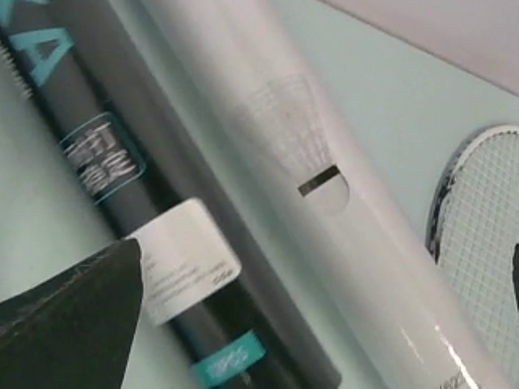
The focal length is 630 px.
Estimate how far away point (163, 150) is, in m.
0.305
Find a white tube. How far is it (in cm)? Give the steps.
Pixel: (400, 307)
Opposite edges: (266, 188), (350, 134)
Size in the image = √((350 - 266)² + (188 - 134)²) = 100 px
Physical size ≈ 6.0 cm
Distance from the camera = focal length · physical size / size in the image = 630 · 6.0 / 100 = 37.8 cm
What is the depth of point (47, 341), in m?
0.102
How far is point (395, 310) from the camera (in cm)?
36.7
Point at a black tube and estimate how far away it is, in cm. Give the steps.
Pixel: (63, 42)
Opposite edges: (47, 124), (143, 64)
Size in the image = √((143 - 47)² + (124 - 64)²) = 113 px
Physical size ≈ 5.5 cm
Distance from the camera = focal length · physical size / size in the image = 630 · 5.5 / 113 = 30.7 cm
